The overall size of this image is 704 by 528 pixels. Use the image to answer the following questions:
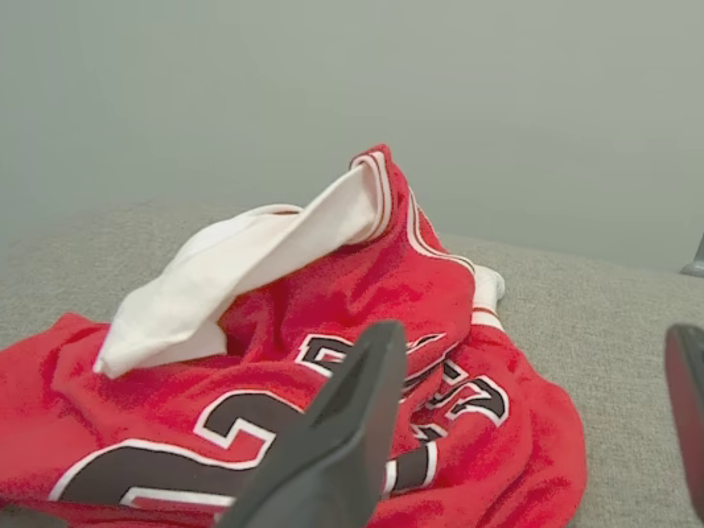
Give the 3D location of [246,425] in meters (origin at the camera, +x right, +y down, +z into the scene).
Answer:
(-0.032, 0.051, 0.213)

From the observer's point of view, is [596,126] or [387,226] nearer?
[387,226]

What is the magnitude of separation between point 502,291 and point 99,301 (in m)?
0.209

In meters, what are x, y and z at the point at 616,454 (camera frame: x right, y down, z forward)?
(0.111, 0.081, 0.254)

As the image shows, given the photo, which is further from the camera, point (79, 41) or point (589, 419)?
point (79, 41)

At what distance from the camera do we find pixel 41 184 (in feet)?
2.912

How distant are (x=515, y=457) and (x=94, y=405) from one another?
0.134 metres

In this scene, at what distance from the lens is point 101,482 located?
200 millimetres

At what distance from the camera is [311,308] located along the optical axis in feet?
0.926

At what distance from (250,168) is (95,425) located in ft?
1.981

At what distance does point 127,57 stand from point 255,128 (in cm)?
14.7

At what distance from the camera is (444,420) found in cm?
22.8

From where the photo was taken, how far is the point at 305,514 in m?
0.073

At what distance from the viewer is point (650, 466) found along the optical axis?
0.247 m

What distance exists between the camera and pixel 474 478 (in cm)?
20.1

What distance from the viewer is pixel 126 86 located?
79.1cm

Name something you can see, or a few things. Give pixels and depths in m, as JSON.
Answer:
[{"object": "jersey", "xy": [200, 437], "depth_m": 0.217}]

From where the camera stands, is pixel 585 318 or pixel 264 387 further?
pixel 585 318
